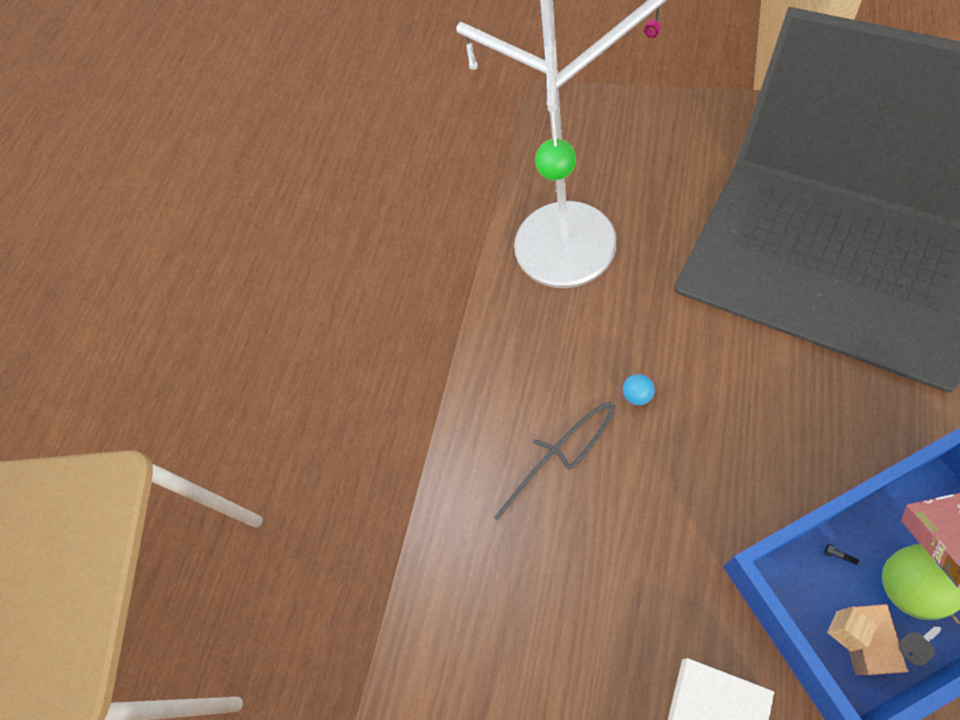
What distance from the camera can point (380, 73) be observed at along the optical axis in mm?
2144

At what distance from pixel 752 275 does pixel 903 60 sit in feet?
0.994

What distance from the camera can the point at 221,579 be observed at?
1.513 metres

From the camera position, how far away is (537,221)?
1010 millimetres

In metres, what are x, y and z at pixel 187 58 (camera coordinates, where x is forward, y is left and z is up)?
(2.331, 1.020, 1.052)

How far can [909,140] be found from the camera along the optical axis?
86.2 centimetres

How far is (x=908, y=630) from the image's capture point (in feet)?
2.354

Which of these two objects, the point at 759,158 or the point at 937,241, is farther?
the point at 759,158

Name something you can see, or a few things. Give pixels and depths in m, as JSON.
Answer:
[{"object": "key", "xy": [918, 646], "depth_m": 0.669}]

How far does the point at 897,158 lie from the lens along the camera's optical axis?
882 mm

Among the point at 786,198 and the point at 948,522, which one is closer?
the point at 948,522

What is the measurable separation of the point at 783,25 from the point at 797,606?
710mm

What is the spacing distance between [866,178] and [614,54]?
4.250 feet

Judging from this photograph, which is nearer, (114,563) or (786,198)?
(786,198)

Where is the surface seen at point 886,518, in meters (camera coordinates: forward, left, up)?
(0.768, -0.467, -0.182)

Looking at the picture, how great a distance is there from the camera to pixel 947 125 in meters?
0.829

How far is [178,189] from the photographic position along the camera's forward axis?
206.4 cm

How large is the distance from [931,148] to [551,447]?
2.028 feet
